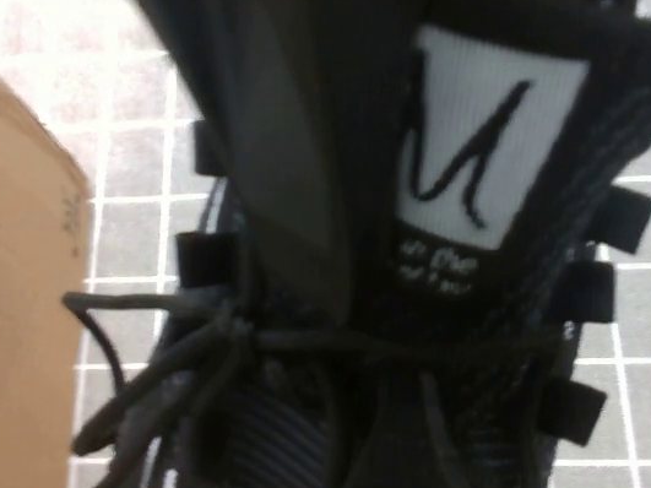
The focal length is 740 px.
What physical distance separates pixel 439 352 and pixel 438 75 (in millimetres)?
47

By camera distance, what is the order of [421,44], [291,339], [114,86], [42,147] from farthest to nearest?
[114,86] > [42,147] > [291,339] > [421,44]

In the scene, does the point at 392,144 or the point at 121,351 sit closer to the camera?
the point at 392,144

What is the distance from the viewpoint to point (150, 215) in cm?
42.2

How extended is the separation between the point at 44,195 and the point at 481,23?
1.045 ft

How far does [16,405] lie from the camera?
325 millimetres

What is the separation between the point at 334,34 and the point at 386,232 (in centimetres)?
3.1

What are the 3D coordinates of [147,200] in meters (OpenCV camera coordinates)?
(-0.102, -0.025, 0.426)

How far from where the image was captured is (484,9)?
0.091 meters

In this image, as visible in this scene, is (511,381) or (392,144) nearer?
(392,144)

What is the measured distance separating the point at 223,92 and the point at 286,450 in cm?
6.4

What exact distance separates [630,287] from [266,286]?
303 millimetres

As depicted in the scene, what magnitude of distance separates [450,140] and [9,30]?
45.2cm

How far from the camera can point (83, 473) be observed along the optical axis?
375 millimetres

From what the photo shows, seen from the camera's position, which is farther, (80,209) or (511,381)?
(80,209)

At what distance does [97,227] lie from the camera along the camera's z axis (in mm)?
423

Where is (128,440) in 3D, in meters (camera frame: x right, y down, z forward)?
(-0.041, 0.041, 0.154)

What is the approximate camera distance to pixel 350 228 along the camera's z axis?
4.03 inches

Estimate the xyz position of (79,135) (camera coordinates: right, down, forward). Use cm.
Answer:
(-14.7, -6.5, 44.5)

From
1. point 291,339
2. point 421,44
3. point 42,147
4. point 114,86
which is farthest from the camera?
point 114,86

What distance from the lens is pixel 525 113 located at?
0.098 meters

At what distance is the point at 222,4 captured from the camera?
93mm

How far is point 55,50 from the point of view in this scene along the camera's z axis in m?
0.468
